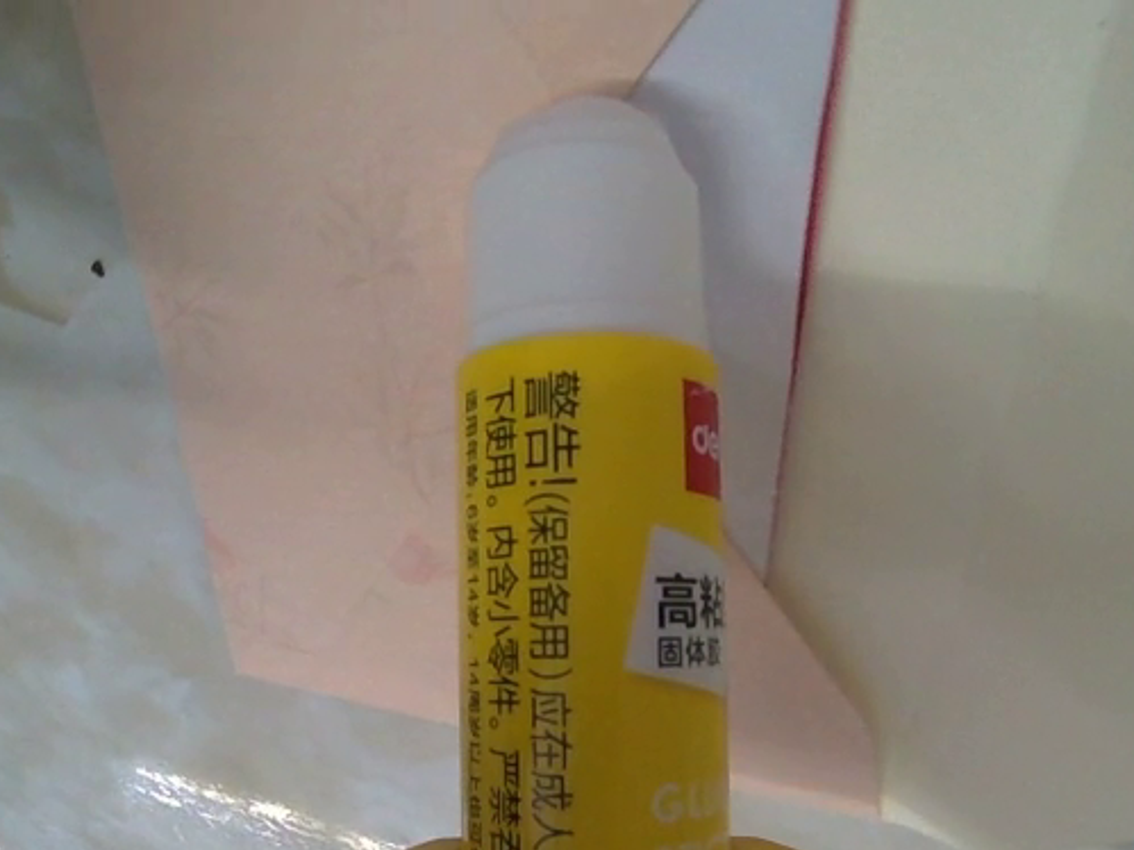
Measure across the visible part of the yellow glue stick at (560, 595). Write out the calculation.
Physical size ~ 2.4 cm
Opposite edges: (463, 598), (724, 592)
Size in the image = sqrt((724 - 463)**2 + (598 - 592)**2) = 261 px
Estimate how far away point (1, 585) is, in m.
0.180
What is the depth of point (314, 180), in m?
0.106
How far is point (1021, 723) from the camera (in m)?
0.115
